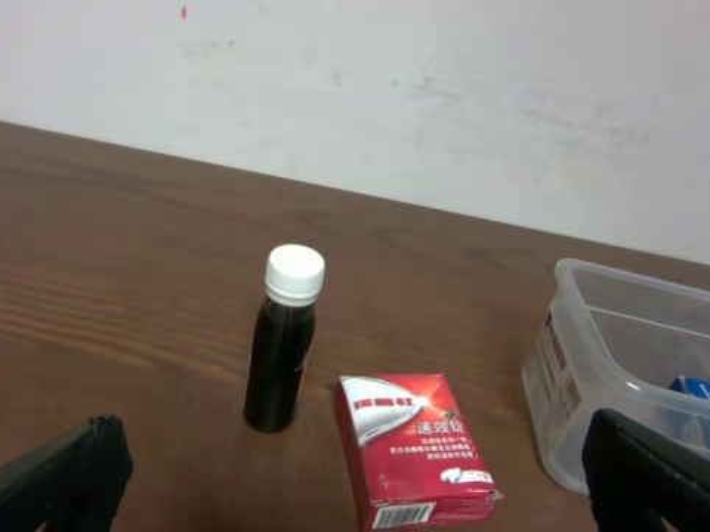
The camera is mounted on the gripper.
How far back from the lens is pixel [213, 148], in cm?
59.0 centimeters.
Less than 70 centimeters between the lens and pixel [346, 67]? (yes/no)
Yes.
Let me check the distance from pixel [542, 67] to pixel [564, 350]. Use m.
0.348 meters.
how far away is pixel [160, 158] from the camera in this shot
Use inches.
23.1 inches.
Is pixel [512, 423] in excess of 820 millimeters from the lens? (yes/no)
No.
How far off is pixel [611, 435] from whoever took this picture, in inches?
3.4 inches.
